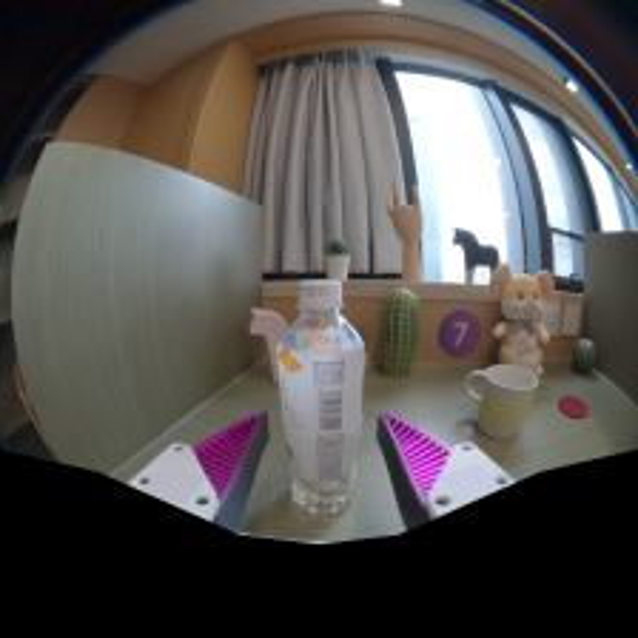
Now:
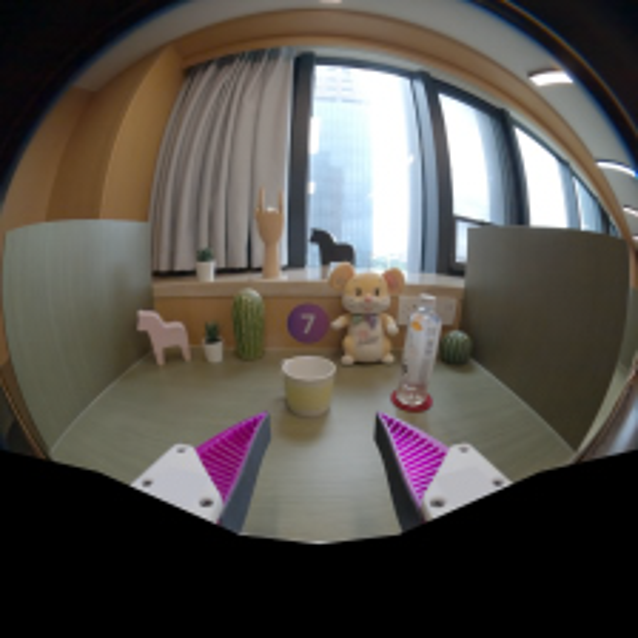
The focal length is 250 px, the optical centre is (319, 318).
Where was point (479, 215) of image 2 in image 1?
[564, 226]
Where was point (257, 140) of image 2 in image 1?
[366, 137]
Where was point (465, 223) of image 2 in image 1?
[557, 234]
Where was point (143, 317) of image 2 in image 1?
[259, 316]
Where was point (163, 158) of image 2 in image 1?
[255, 152]
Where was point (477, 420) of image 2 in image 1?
[613, 418]
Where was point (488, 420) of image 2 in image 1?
out of view
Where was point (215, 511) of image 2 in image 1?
on the gripper
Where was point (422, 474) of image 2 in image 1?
on the gripper
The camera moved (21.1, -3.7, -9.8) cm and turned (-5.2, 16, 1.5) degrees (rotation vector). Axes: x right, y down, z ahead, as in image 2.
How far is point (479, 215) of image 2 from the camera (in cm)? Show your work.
In image 1: (564, 226)
Lens distortion: too large to triangulate
Estimated depth ≈ 119.3 cm
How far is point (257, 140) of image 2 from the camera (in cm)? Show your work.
In image 1: (366, 137)
Lens distortion: too large to triangulate
Estimated depth ≈ 82.6 cm
